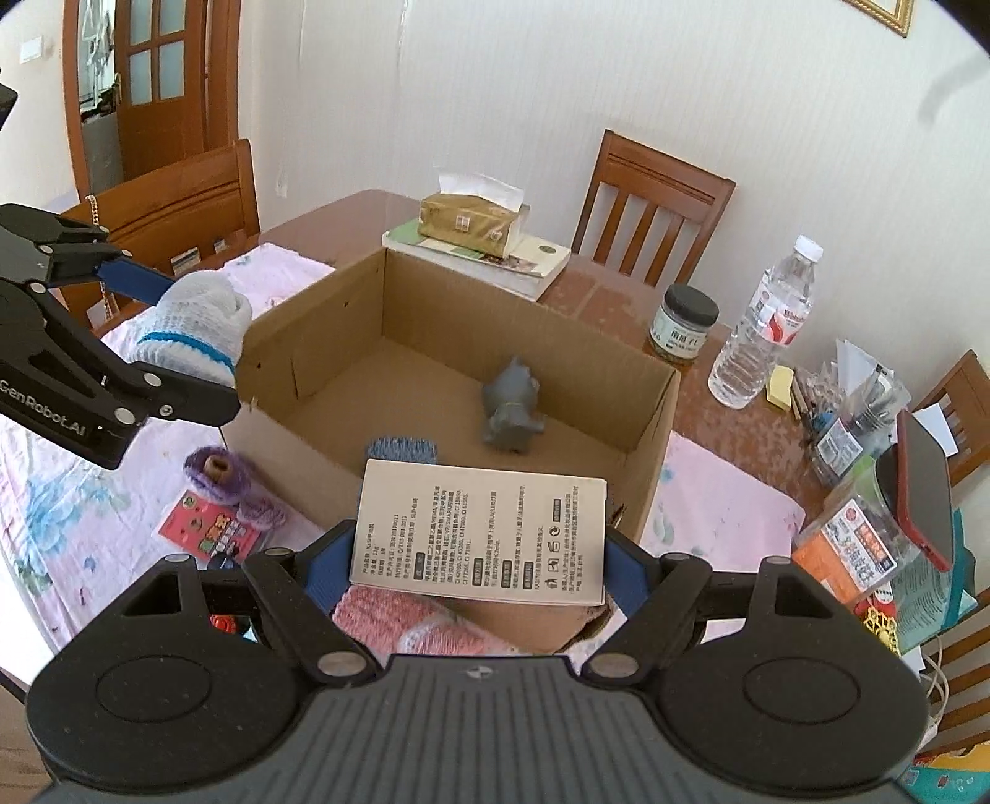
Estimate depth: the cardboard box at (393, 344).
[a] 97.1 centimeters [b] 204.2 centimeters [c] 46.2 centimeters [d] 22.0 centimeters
c
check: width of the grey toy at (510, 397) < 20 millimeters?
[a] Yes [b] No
b
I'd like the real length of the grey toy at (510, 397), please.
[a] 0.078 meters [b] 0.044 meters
a
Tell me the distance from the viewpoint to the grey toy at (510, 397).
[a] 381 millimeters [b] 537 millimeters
a
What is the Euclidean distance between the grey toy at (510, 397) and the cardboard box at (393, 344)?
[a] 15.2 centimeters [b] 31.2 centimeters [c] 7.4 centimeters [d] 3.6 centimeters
a
